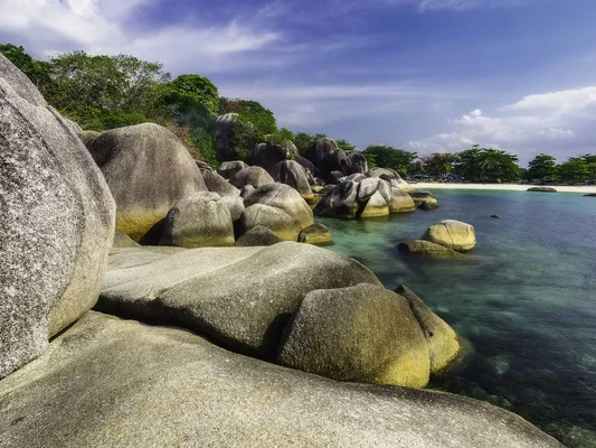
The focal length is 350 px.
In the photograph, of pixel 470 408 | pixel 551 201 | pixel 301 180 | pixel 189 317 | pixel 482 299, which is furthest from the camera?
pixel 551 201

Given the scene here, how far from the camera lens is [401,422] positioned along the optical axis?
2812 mm

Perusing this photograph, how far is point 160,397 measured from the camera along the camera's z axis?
109 inches

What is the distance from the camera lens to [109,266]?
6.64 meters

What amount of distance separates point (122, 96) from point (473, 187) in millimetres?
54210

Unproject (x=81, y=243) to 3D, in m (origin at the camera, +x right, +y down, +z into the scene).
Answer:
(-2.19, 0.20, 3.51)

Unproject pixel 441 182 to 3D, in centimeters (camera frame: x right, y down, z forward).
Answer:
(2821, -829, 6789)

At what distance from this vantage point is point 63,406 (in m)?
2.81

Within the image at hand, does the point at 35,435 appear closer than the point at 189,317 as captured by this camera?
Yes

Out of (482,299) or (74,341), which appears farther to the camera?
(482,299)

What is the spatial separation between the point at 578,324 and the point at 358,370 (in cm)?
651

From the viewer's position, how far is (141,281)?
5317 mm

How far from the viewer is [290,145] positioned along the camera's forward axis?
129ft

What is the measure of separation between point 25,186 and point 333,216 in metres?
20.4

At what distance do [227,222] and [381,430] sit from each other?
31.0ft

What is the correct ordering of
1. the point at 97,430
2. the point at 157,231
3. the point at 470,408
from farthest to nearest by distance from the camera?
the point at 157,231 → the point at 470,408 → the point at 97,430

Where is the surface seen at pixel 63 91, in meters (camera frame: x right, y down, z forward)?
(-15.91, -8.99, 23.57)

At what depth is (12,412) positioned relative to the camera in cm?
279

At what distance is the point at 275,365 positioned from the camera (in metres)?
3.68

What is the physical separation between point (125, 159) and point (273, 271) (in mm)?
8200

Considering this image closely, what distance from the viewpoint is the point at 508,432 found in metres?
3.02

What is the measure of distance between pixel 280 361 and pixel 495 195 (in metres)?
51.1

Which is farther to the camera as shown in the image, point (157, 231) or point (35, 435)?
point (157, 231)
